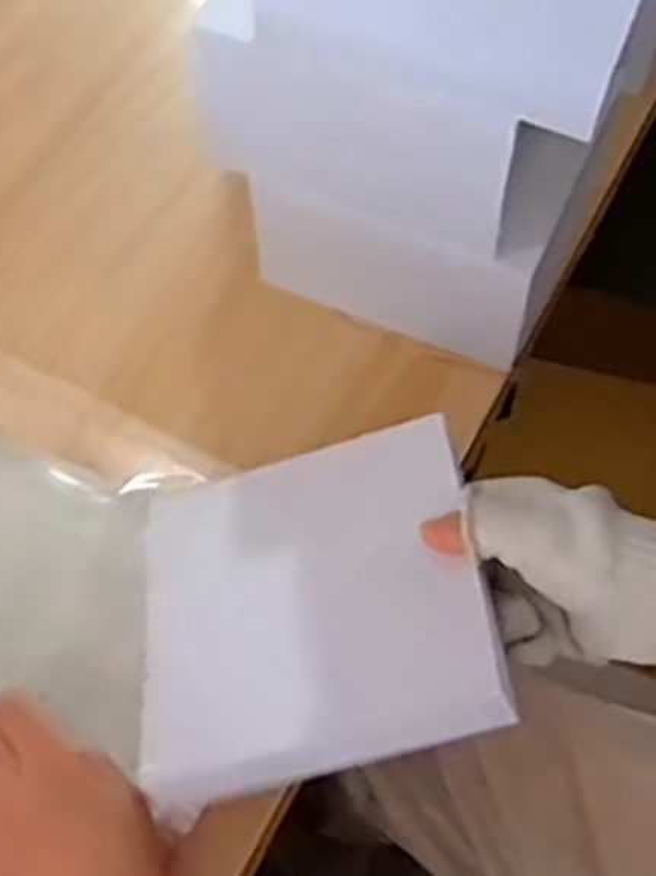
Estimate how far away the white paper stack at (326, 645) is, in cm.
47.9
